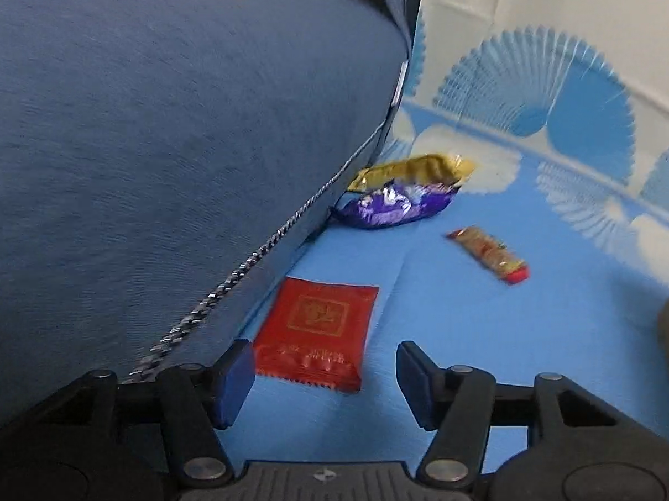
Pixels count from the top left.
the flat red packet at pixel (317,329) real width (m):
0.054
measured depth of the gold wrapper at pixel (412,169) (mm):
348
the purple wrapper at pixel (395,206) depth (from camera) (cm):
31.0
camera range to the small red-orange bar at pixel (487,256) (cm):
28.9
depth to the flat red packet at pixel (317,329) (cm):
20.9
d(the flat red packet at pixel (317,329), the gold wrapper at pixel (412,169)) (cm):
19.5
